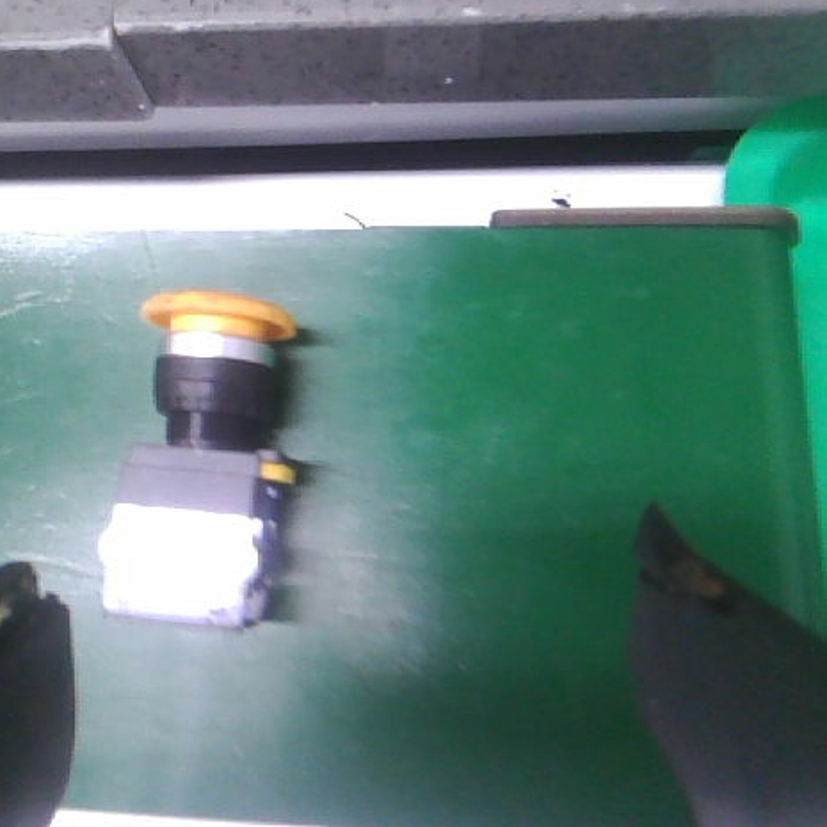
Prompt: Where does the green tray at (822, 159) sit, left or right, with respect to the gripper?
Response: I'd say right.

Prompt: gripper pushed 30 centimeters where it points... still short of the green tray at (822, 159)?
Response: No

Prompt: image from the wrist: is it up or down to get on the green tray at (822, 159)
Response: Head up to aim at the green tray at (822, 159).

